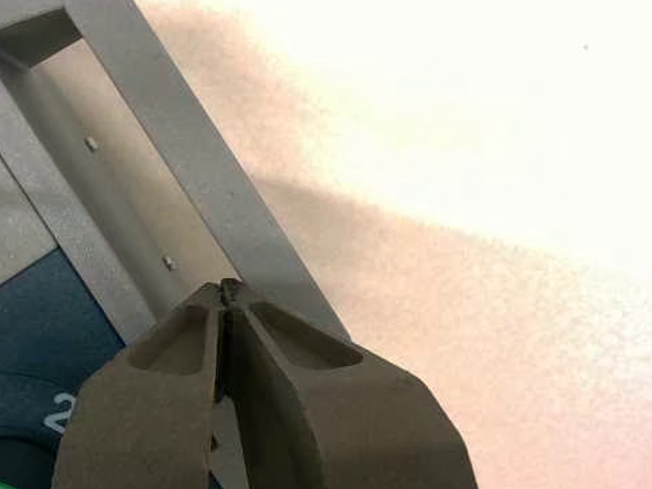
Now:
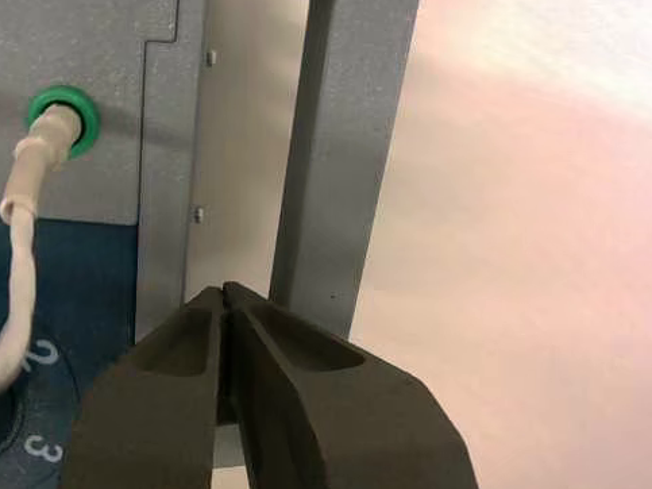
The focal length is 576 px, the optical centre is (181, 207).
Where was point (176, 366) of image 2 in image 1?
on the gripper
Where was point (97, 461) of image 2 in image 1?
on the gripper
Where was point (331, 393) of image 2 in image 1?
on the gripper
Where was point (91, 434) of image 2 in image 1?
on the gripper
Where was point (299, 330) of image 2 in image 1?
on the gripper
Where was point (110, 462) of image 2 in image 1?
on the gripper
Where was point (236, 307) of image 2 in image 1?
on the gripper
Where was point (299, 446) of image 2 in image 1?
on the gripper
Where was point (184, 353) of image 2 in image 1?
on the gripper
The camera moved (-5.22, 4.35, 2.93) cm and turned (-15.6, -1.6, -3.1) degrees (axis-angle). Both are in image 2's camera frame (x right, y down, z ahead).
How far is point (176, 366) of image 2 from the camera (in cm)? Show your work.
In image 1: it moves with the camera, so can't triangulate
Depth by eye ≈ 9.0 cm
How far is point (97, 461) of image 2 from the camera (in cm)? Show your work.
In image 1: it moves with the camera, so can't triangulate
Depth by eye ≈ 7.0 cm
